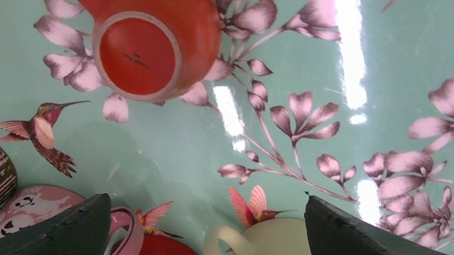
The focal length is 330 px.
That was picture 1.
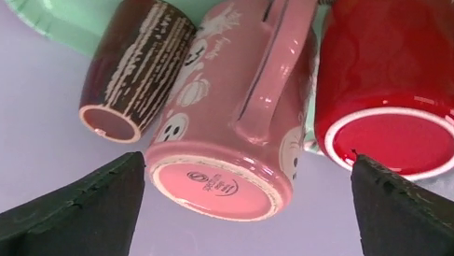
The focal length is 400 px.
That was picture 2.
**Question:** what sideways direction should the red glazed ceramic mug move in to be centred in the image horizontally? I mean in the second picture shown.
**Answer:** Left.

